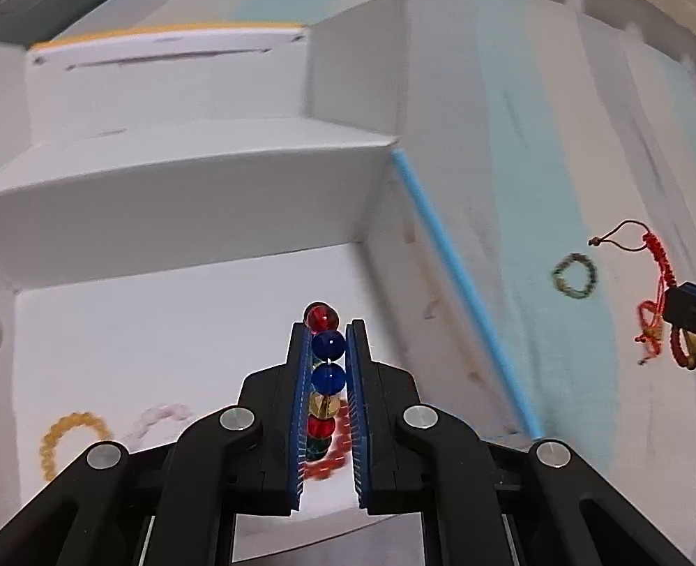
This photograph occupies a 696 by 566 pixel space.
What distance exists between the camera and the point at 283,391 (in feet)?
0.29

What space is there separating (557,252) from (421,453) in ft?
1.44

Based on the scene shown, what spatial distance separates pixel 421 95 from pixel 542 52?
421 mm

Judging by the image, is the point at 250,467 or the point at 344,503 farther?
the point at 344,503

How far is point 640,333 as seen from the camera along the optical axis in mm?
405

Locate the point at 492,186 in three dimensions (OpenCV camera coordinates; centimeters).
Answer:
(17.4, -11.2, 48.7)

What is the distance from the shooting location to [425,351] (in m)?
0.32

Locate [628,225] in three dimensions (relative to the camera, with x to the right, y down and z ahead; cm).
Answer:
(39.7, -6.9, 50.9)

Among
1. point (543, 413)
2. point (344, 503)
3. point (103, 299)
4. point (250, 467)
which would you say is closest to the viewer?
point (250, 467)

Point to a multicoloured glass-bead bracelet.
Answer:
[324,372]

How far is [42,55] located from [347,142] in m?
0.37

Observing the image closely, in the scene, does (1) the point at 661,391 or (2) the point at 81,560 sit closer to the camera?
(2) the point at 81,560

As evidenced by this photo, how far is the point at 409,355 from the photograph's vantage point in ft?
1.13

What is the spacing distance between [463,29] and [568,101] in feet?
0.86

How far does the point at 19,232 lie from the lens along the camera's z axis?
0.24 metres

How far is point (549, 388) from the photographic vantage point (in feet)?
1.18

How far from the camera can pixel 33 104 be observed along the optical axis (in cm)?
35.7

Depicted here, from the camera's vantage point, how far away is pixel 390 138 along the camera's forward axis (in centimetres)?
30.8
